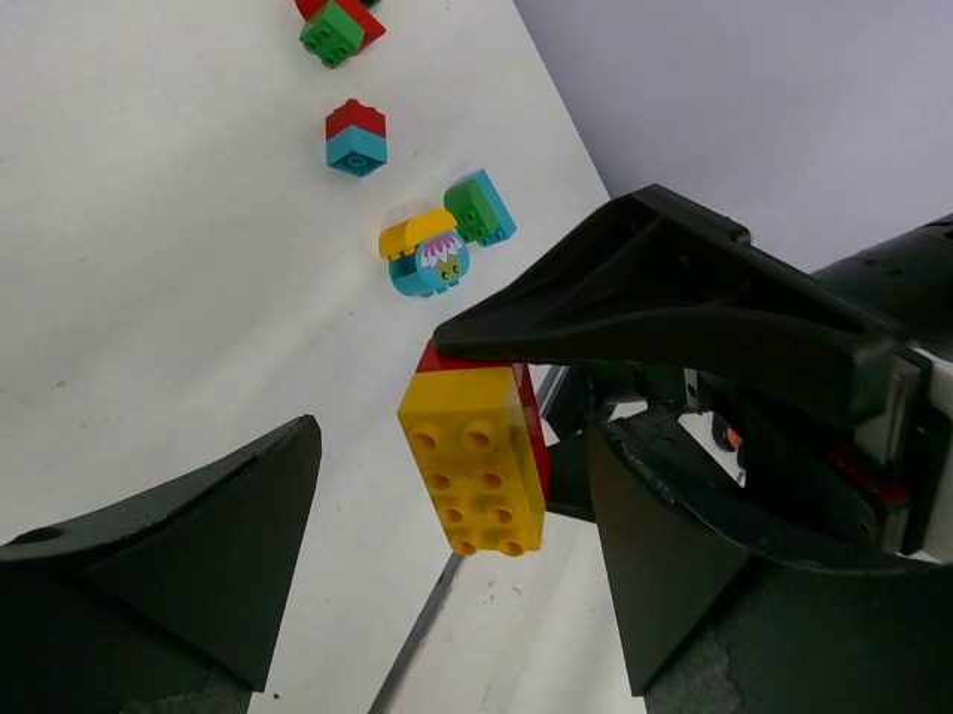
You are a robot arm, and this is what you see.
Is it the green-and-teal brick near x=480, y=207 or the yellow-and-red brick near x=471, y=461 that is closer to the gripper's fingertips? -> The yellow-and-red brick.
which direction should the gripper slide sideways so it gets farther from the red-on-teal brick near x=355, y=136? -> Right.
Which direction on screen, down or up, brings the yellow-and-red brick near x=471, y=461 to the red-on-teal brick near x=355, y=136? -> Up.
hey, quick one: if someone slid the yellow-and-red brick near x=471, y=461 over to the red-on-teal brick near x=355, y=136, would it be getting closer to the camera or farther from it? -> Farther.
